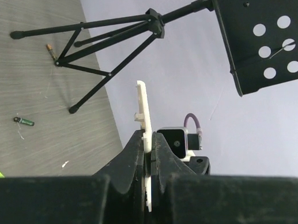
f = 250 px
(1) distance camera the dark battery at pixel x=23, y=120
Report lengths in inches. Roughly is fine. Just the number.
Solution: 21
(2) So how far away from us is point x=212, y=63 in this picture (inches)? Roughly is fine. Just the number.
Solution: 30
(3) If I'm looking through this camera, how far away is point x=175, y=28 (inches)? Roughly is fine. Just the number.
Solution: 31
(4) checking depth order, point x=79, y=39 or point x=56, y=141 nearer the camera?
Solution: point x=56, y=141
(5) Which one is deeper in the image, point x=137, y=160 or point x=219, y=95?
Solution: point x=219, y=95
